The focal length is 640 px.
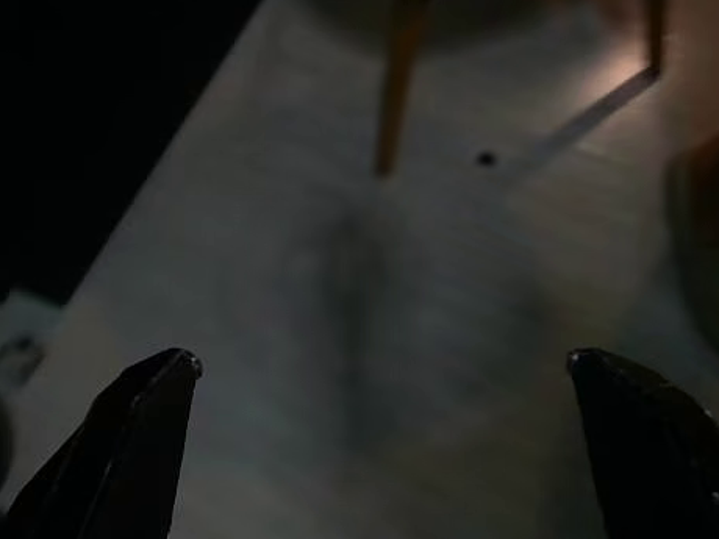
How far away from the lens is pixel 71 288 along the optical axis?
0.800 metres

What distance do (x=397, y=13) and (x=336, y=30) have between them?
0.927 ft

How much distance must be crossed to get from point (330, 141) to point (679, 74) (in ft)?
1.448

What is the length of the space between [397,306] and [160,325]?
0.299 meters

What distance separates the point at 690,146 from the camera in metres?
0.783

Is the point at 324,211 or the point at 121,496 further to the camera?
the point at 324,211

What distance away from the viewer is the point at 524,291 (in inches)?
30.85

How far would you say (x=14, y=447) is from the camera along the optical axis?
78.8cm

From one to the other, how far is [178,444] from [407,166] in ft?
2.452

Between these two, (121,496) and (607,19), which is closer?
(121,496)

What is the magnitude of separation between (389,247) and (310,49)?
0.979 ft

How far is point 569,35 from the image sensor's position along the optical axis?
2.774ft

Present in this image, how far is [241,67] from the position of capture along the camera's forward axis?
2.872 ft

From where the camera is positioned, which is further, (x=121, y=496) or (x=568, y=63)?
(x=568, y=63)

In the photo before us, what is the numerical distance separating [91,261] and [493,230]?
0.515 metres

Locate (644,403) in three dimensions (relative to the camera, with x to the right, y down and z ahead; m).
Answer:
(0.039, 0.018, 0.087)

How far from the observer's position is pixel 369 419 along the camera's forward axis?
0.758 metres

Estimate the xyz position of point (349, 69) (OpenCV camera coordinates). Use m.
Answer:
(-0.014, -0.266, 0.862)

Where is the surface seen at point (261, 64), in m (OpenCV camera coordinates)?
(-0.133, -0.277, 0.874)

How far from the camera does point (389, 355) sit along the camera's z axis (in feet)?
2.566

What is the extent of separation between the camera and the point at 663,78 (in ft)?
2.661
